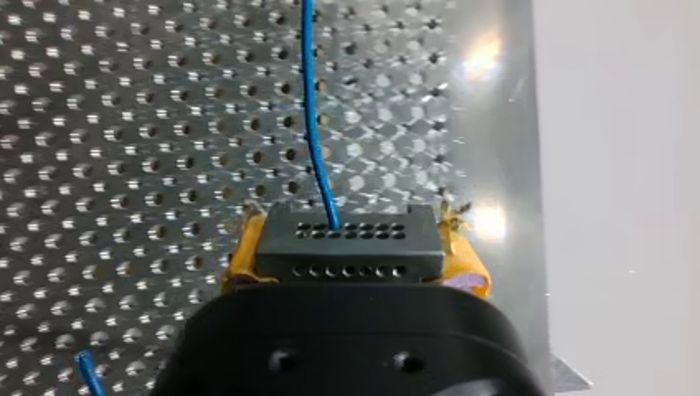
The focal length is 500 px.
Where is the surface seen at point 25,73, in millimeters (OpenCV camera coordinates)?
(-193, -82, 294)

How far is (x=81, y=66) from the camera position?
30.2cm

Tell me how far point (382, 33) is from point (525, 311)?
19.9 cm

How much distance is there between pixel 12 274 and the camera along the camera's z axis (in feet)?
0.969

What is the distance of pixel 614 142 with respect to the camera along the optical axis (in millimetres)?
326

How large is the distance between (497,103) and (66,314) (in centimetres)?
29.2

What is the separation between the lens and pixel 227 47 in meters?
0.306

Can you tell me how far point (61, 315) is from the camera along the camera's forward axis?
0.974 feet

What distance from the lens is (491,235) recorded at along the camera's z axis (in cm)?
31.7

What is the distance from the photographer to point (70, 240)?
0.296 meters

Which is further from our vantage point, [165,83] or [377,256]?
[165,83]

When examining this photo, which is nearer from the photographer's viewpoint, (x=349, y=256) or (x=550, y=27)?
(x=349, y=256)

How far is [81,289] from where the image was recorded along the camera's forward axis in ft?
0.984

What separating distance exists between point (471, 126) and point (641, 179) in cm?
12.1

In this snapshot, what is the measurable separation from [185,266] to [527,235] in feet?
0.703

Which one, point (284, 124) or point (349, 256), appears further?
point (284, 124)

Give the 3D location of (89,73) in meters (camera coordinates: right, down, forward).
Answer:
(-0.157, -0.083, 0.299)
